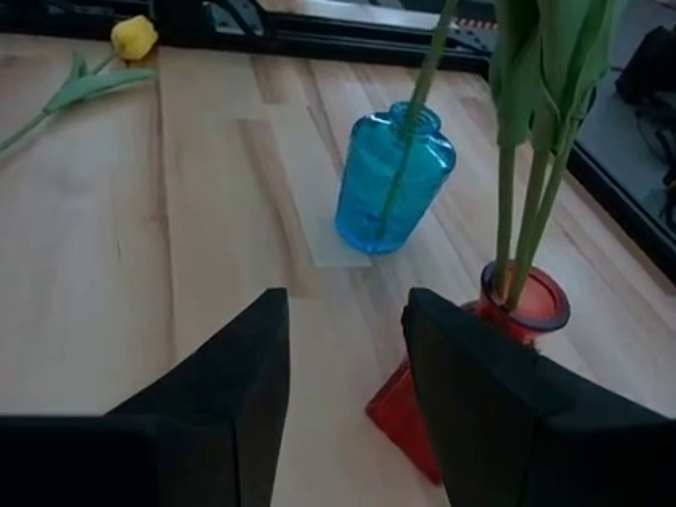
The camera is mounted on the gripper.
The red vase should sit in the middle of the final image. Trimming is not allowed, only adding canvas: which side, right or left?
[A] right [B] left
[A] right
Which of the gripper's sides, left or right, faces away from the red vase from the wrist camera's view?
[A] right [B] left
[B] left
